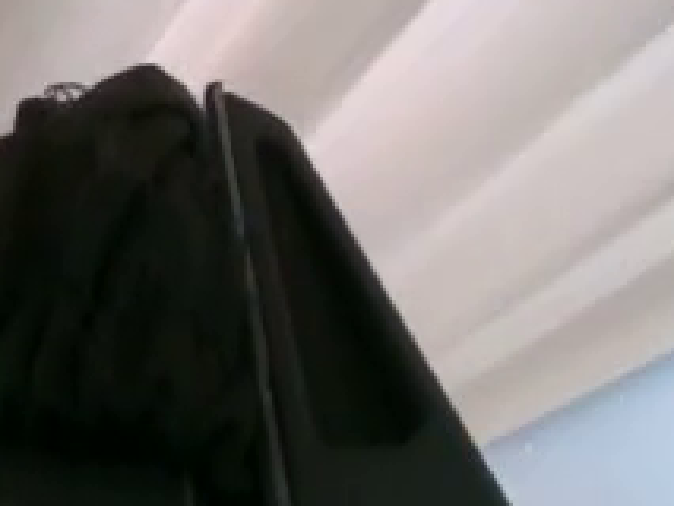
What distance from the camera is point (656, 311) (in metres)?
0.835

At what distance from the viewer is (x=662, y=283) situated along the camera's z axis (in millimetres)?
810

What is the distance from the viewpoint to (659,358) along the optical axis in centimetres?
88.7

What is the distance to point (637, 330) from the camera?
855 mm

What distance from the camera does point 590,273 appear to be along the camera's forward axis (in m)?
0.816

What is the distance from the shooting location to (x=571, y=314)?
33.71 inches

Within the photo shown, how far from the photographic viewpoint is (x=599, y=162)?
2.361 ft
